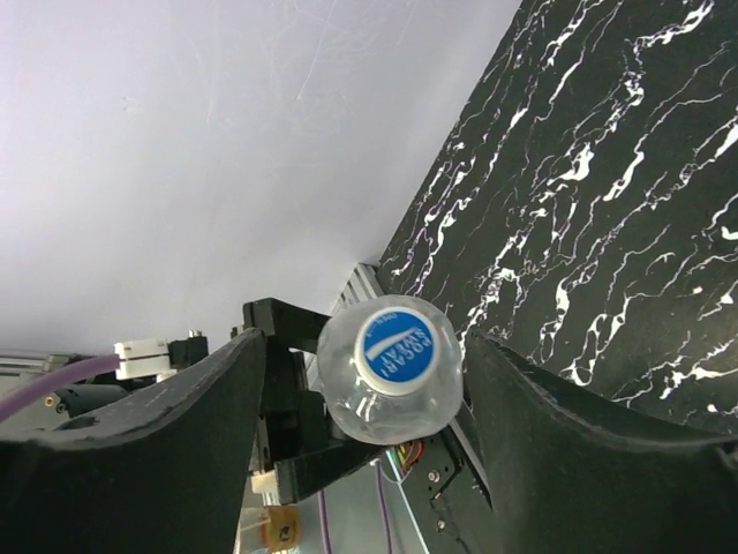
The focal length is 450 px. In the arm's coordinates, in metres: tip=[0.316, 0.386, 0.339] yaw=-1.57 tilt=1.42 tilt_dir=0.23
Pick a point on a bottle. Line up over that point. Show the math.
Bottle: pixel (388, 351)
Spot straight below the gripper: (402, 347)
Offset right in the image ~ -0.004 m
Offset up in the image ~ -0.001 m
Image right, in the arm's axes = (cos(yaw), sin(yaw)) = (cos(-1.57), sin(-1.57)) = (0.001, -1.000)
Image up, in the arm's axes = (-sin(yaw), cos(yaw)) = (1.000, 0.001)
Move = offset right * image right + offset up * image up = -0.004 * (0.001, -1.000) + (-0.001) * (1.000, 0.001) = (-0.001, 0.004) m
Target = tip + move = (0.316, 0.386) + (-0.001, 0.004) = (0.315, 0.390) m
Distance to move = sqrt((-0.001)**2 + 0.004**2) = 0.004 m
Already lined up (within 0.02 m)? 0.004 < 0.02, so yes
